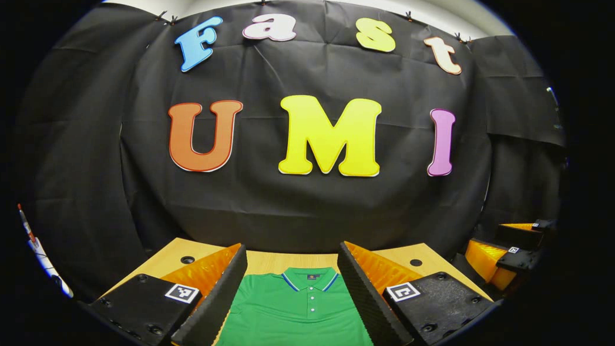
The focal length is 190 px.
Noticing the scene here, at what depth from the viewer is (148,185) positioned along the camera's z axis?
0.55m

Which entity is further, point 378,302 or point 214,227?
point 214,227

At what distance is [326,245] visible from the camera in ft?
2.10

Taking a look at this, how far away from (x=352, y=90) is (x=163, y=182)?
0.81 m

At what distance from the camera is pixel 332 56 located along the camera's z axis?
586 millimetres

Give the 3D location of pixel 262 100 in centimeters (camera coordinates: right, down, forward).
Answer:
(-15.1, -28.3, 59.0)

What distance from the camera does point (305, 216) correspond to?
2.027 ft

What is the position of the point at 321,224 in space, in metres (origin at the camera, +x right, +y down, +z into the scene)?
(0.048, 0.200, 0.627)

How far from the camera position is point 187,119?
1.853ft

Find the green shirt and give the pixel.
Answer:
(297, 326)

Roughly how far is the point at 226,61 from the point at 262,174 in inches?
20.85

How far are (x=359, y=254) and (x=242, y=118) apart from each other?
0.60m

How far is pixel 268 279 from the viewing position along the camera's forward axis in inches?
18.72

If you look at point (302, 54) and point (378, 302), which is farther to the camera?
point (302, 54)

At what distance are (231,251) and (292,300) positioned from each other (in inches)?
16.42

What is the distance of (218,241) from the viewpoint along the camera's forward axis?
2.033ft

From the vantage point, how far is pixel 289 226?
0.62 meters
